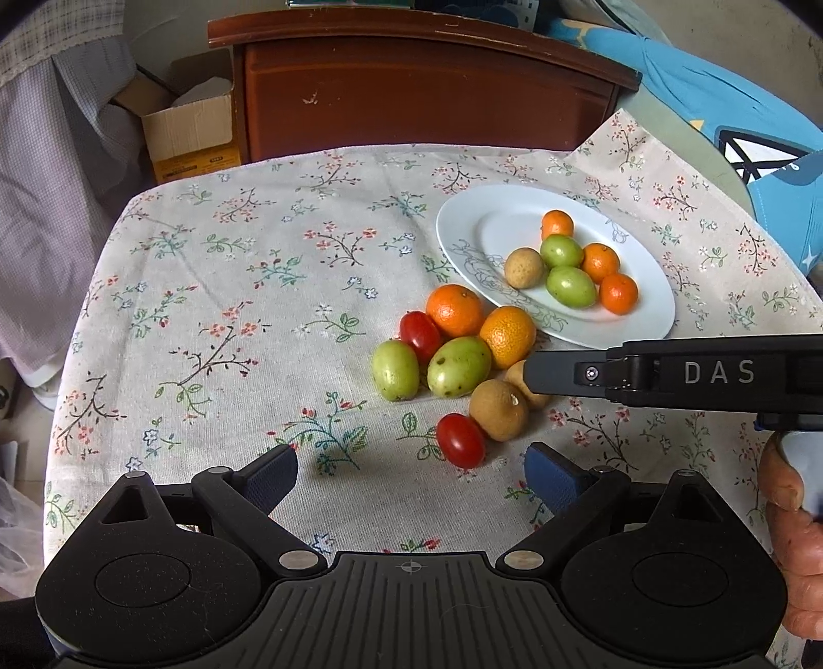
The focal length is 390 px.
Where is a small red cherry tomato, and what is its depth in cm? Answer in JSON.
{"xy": [461, 442], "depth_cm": 16.7}
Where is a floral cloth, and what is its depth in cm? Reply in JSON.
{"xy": [244, 296], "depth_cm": 22.8}
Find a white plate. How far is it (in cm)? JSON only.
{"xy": [487, 222], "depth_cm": 30.2}
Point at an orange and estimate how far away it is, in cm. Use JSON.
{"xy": [510, 333], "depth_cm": 19.8}
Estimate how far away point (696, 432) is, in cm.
19.9
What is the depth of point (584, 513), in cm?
7.4
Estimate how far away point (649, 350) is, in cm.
9.4
